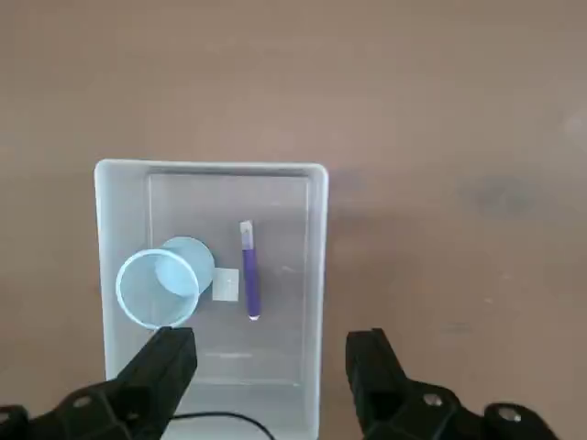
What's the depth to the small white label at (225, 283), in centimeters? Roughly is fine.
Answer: 48 cm
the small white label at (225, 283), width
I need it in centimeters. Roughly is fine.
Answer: 3 cm
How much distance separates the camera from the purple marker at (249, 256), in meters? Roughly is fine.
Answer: 0.47 m
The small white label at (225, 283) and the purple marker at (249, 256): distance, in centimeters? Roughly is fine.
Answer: 5 cm
